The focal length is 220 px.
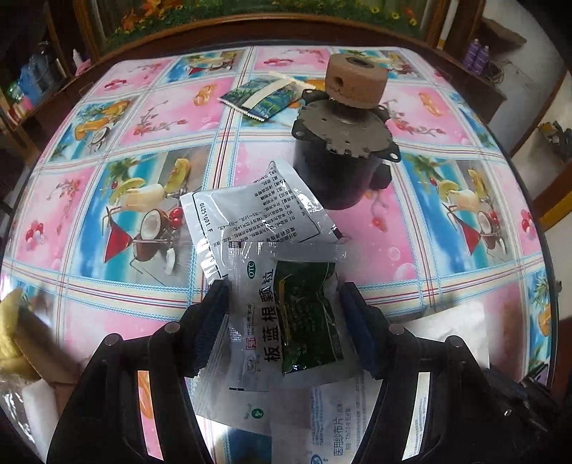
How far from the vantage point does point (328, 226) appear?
129 millimetres

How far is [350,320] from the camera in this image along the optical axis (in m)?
0.099

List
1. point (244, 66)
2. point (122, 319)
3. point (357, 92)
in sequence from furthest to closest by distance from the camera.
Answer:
point (244, 66), point (122, 319), point (357, 92)

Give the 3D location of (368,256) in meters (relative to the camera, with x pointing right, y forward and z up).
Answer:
(0.056, 0.135, -0.014)

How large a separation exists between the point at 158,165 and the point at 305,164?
0.134 m

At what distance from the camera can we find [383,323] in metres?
0.080

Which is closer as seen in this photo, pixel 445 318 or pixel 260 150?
pixel 445 318

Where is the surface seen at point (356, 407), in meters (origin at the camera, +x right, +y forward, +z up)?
(0.042, 0.091, -0.097)

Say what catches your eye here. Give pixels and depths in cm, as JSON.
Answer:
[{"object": "green-and-white sachet", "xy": [286, 318], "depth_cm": 10.5}, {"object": "bench", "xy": [411, 250], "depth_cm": 13.7}, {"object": "tan wheel", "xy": [356, 86], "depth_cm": 8.6}, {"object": "small blue-green packet", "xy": [265, 95], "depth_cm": 19.8}, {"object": "silver sachet", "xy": [250, 211], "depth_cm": 13.1}, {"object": "black motor", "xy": [340, 168], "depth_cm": 11.3}]

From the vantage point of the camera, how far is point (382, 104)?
0.212 m

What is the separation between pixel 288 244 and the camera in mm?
123

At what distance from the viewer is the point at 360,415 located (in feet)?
0.289

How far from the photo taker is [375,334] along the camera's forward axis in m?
0.074

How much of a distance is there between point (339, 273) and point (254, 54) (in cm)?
37.4

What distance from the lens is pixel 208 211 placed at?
0.436 ft

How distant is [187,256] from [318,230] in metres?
0.085

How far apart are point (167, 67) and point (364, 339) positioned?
0.465 metres

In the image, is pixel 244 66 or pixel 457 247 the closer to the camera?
pixel 457 247
